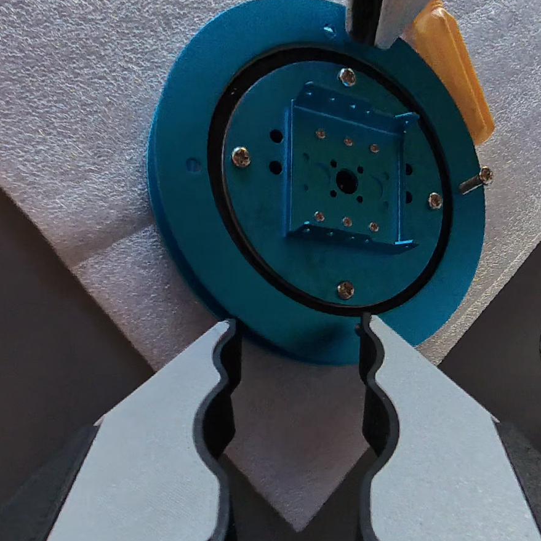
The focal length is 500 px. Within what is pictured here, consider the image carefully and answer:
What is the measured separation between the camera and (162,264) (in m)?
0.158

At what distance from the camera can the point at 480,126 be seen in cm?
22.2

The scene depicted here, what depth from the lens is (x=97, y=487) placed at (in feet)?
0.254

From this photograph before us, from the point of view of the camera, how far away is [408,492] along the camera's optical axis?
2.84 inches

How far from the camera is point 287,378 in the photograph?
0.167 m

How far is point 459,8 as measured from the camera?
257 millimetres

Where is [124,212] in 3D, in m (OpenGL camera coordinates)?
(-0.043, 0.015, -0.157)

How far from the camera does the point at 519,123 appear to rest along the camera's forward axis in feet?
0.850

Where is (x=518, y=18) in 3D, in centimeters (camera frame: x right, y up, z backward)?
(13.0, 12.5, -27.9)

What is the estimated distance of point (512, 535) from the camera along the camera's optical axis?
0.064 metres

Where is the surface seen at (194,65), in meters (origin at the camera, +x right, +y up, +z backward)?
(-0.021, 0.057, -0.162)

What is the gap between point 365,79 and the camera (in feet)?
0.606
